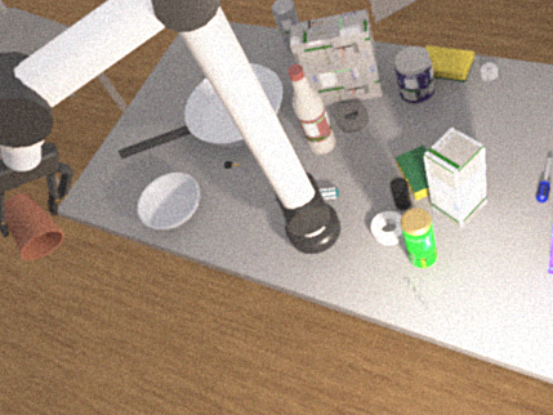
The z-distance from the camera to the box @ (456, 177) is 3.5 ft.
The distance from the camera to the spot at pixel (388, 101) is 4.7 ft.
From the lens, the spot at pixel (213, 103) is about 5.2 ft away.
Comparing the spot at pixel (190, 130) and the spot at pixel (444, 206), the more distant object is the spot at pixel (190, 130).
